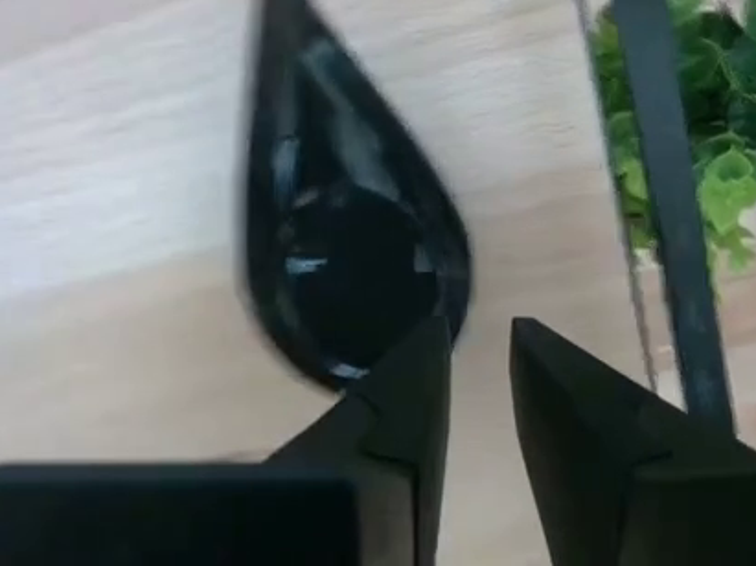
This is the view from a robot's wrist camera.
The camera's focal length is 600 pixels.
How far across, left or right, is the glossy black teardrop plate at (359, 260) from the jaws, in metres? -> 0.026 m left
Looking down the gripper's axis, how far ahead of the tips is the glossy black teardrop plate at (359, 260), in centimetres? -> 4.0 cm
